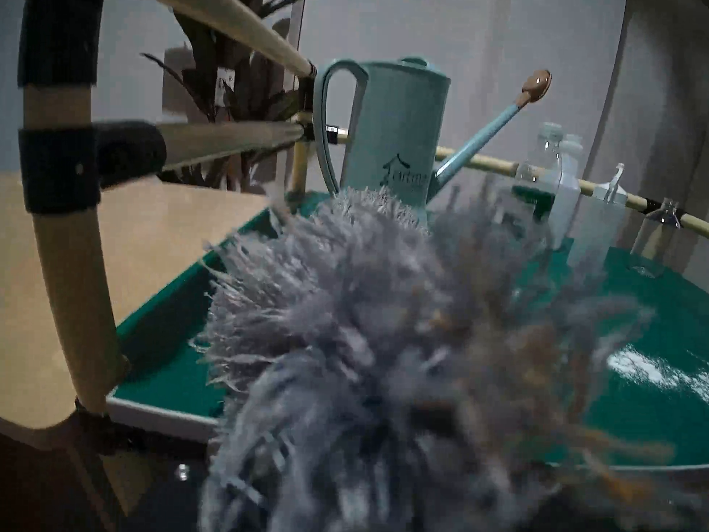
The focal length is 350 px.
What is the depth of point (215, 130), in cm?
25.5
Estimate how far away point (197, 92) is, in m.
1.15
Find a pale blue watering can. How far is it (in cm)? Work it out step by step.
Pixel: (394, 129)
Edges: (419, 209), (434, 68)
Size in pixels = sqrt((434 - 419)^2 + (209 - 68)^2) = 142 px
Actual size ≈ 15.8 cm
Depth = focal length * actual size / size in pixels = 350 * 15.8 / 142 = 38.9 cm
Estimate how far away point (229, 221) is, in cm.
51.0
